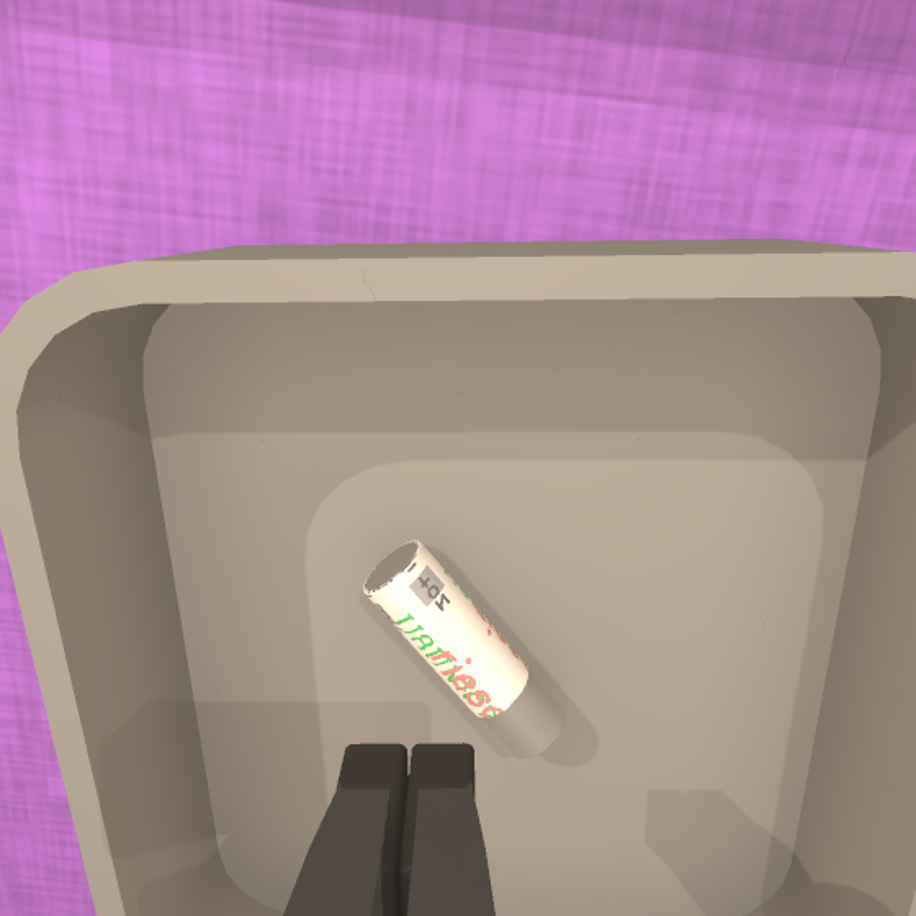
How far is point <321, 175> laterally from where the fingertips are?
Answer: 3cm left
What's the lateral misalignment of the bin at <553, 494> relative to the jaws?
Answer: 4cm right
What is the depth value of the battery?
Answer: approx. 20cm
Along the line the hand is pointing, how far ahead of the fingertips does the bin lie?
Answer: approx. 9cm
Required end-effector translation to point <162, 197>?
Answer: 7cm left / 10cm up / 9cm forward
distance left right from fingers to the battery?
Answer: 1cm right
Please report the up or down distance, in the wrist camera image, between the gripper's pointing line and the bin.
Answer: 2cm up
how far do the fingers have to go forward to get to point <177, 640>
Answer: approx. 9cm
